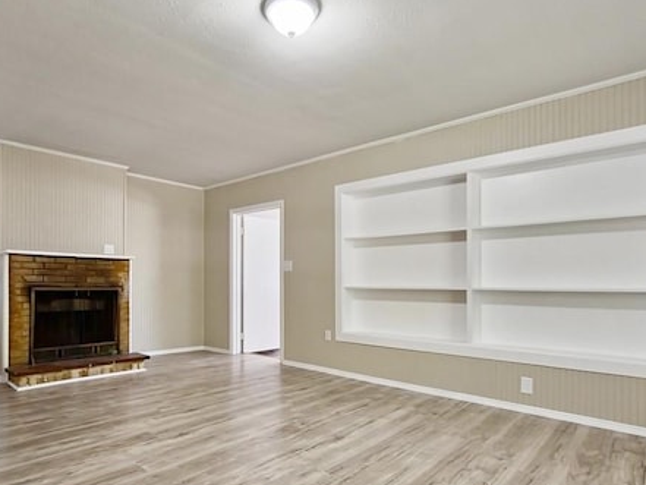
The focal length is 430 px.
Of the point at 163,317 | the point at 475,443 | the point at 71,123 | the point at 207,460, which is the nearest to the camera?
the point at 207,460

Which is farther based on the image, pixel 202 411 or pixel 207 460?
pixel 202 411

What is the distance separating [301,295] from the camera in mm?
5380

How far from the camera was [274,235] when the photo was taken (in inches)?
276

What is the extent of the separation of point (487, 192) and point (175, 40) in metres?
2.95

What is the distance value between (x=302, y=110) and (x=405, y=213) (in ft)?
5.32

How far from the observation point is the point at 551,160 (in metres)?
3.80

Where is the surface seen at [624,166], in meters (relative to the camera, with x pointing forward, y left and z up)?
(3.57, -2.27, 0.56)

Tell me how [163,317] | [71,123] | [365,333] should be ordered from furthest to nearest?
[163,317], [365,333], [71,123]

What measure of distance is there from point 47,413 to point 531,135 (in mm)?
4575

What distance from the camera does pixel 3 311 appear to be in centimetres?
419

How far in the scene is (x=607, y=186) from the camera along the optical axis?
143 inches

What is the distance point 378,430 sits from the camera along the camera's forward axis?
312 cm

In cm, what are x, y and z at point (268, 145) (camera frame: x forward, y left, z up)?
(481, 62, 105)

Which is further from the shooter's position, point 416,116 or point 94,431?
point 416,116

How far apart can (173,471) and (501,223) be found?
330 cm

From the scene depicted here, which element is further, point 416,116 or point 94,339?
point 94,339

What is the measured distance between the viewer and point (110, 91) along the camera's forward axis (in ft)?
11.0

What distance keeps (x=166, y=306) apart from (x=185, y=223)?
1.32m

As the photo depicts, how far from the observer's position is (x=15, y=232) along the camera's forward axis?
4378 millimetres

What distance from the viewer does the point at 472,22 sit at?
8.72ft

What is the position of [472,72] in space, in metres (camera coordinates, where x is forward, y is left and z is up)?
(3.29, -1.04, 1.20)

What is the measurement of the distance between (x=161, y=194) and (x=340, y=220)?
292 centimetres
